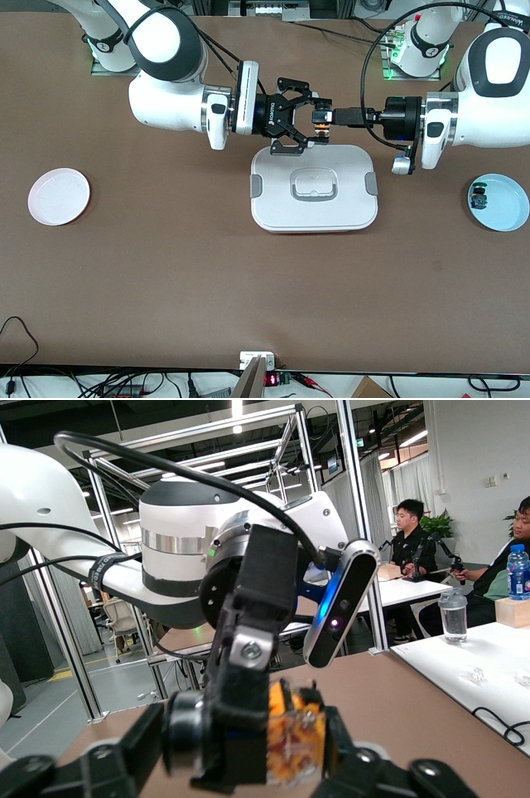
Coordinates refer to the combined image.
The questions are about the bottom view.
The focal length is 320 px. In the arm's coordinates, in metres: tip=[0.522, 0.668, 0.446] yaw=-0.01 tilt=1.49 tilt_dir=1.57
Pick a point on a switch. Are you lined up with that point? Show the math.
Switch: at (294, 736)
Going straight down, the gripper lands at: (246, 716)
Error right in the picture ≈ 0.023 m
Error up in the picture ≈ -0.029 m
Picture right, in the arm's axes = (cos(yaw), sin(yaw)) = (cos(-0.01), sin(-0.01)) = (1.000, -0.010)
Picture up, in the arm's axes = (-sin(yaw), cos(yaw)) = (0.010, 1.000)
Move = error right × picture right + error up × picture up = 0.023 × (1.000, -0.010) + (-0.029) × (0.010, 1.000) = (0.023, -0.029) m
Target = tip + move = (0.522, 0.668) + (0.023, -0.029) = (0.545, 0.639) m
Distance to move = √(0.023² + (-0.029)²) = 0.037 m
Lined up (within 0.02 m)? 0.037 ≥ 0.02, so no
